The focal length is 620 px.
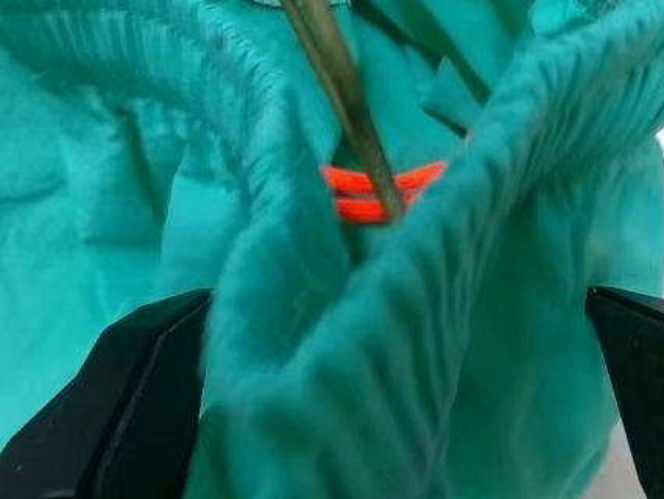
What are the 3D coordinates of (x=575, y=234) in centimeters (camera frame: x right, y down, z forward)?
(3.9, -0.2, 9.6)

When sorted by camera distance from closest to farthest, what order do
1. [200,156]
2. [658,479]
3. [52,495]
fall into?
[52,495], [658,479], [200,156]

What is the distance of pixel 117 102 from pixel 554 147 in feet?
0.249

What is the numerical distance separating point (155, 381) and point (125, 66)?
54 millimetres

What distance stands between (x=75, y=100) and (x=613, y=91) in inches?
3.67

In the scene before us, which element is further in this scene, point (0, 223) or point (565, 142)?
point (0, 223)

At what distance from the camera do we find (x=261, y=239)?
7.5cm

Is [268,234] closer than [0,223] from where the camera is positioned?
Yes

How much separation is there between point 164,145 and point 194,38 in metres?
0.030

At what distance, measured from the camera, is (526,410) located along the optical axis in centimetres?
10.5

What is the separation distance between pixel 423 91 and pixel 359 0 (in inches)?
1.02

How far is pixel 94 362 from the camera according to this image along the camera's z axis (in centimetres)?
7.2

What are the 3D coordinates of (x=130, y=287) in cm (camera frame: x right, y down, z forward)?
(-3.8, 0.7, 11.7)

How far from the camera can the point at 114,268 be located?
0.118 meters

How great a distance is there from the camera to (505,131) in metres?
0.070

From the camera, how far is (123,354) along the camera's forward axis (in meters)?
0.072

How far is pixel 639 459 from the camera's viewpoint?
8.5 cm

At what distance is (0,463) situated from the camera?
61 millimetres

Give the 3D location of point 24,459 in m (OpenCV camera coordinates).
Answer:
(-0.031, 0.021, 0.061)

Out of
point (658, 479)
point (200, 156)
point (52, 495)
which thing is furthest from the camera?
point (200, 156)

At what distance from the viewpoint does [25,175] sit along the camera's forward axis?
0.405ft

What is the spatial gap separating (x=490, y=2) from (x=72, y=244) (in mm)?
98
